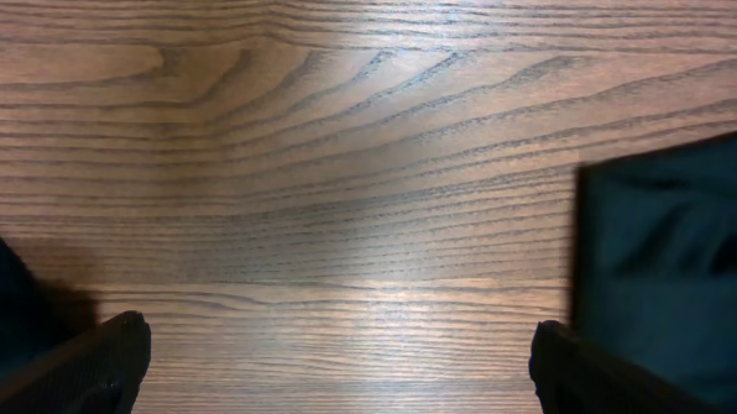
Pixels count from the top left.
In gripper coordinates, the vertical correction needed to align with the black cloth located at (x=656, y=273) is 67 mm down.
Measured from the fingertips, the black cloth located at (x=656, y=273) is 218 mm away.
